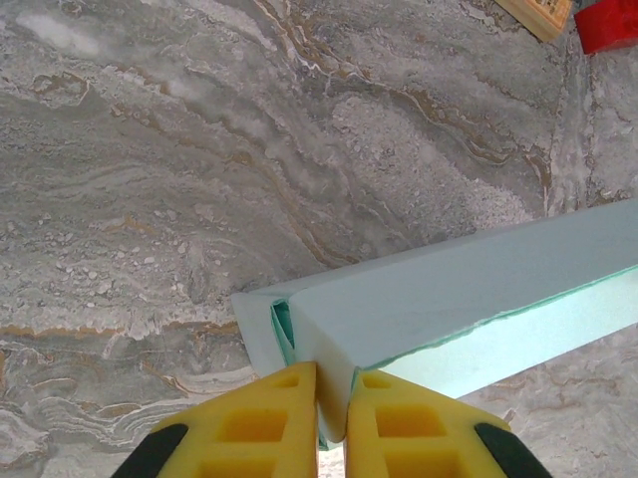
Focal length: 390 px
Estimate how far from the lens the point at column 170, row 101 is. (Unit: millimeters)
194 millimeters

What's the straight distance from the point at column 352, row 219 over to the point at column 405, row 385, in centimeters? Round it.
15 centimeters

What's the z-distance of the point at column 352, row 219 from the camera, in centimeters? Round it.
22 centimeters

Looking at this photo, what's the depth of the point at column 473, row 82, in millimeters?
258 millimeters

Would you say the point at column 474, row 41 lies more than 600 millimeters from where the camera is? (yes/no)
no

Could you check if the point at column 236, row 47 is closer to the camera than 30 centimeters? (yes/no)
yes

